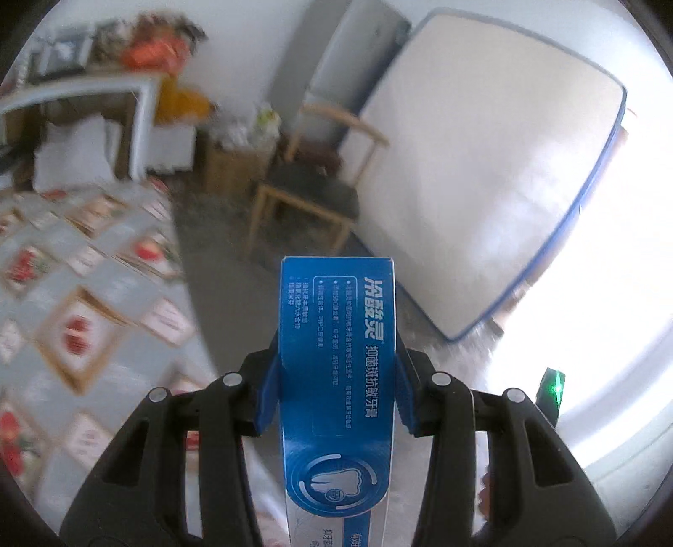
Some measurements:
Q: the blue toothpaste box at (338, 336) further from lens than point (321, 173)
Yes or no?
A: no
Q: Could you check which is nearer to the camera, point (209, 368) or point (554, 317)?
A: point (209, 368)
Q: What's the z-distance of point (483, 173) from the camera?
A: 43.3 inches
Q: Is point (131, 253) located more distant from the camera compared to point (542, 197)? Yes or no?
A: no
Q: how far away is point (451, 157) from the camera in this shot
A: 47.5 inches
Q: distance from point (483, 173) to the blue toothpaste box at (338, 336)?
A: 52.9 inches
